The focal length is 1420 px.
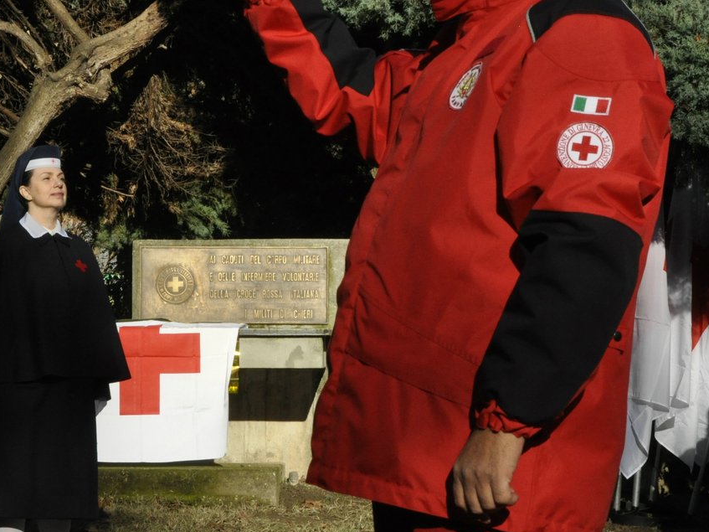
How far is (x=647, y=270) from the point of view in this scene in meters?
9.30

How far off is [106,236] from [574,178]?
41.6 ft

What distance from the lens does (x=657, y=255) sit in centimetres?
952

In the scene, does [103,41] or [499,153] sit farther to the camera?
[103,41]

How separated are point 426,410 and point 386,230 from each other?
1.15 ft

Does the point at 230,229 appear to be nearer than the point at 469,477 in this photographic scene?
No

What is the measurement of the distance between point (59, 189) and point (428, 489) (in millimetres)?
5162

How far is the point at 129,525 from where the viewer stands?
8.73 meters

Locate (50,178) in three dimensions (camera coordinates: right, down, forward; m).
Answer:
(-1.58, -0.46, 7.29)

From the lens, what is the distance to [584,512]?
2.57m

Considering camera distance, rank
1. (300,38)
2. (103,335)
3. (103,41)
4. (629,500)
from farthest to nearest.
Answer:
1. (103,41)
2. (629,500)
3. (103,335)
4. (300,38)

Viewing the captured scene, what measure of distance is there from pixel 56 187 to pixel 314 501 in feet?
12.0

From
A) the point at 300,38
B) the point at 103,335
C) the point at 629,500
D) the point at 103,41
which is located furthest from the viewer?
the point at 103,41

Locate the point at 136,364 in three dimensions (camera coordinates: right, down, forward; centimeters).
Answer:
(-147, 66, 944)

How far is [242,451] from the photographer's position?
11.0 meters

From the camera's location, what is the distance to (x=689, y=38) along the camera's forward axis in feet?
28.6

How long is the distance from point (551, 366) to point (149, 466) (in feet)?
24.9

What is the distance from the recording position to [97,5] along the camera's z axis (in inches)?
524

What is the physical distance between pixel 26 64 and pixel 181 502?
582cm

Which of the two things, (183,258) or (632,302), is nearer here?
(632,302)

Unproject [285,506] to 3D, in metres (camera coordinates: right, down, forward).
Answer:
(-0.48, 1.67, 9.83)

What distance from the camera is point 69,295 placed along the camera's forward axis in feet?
23.6

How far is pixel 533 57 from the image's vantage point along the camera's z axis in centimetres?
255
